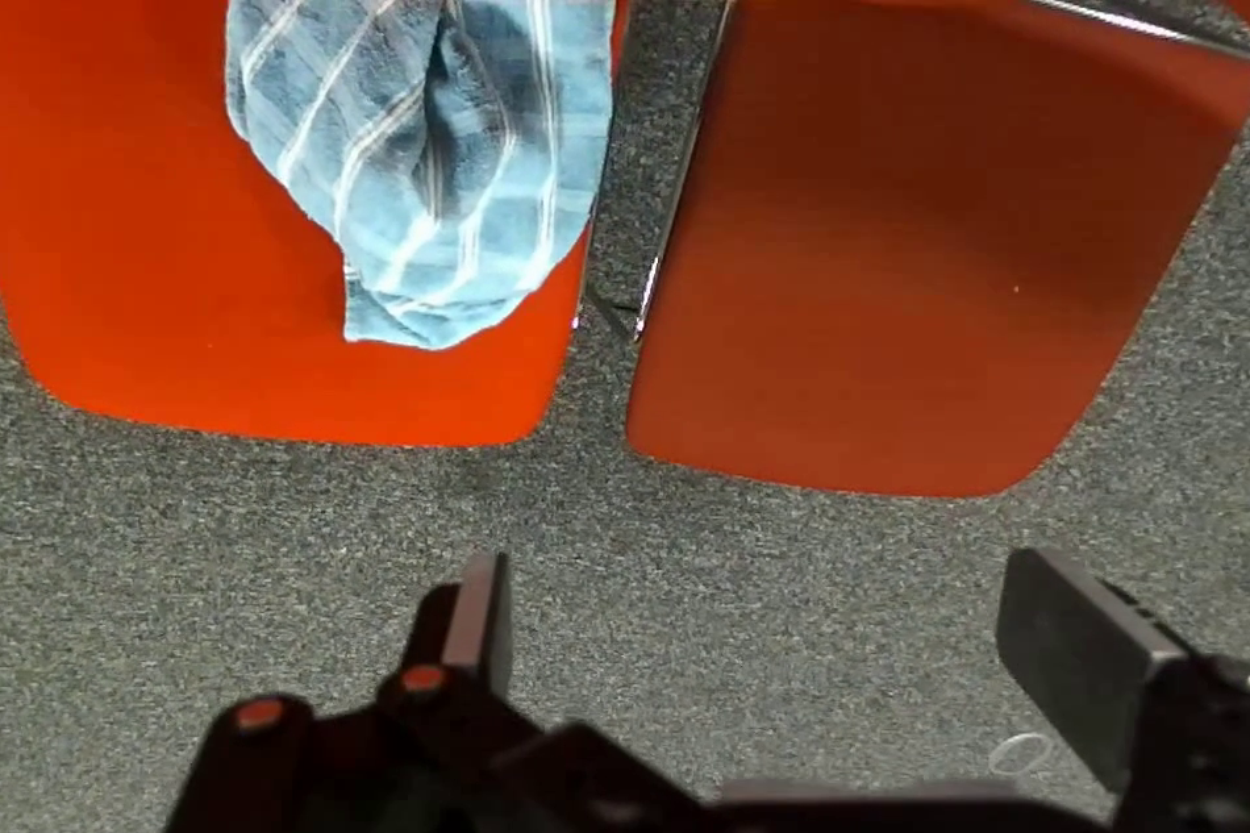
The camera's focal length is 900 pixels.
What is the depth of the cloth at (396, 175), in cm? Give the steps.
Real size: about 22.7 cm
Edges: (271, 175), (600, 175)
Apparent size = 600 - 271 = 329 px
Distance = focal length * real size / apparent size = 900 * 22.7 / 329 = 62.1 cm
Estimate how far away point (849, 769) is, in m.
1.857
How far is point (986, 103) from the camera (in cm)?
68.7
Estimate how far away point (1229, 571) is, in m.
1.647
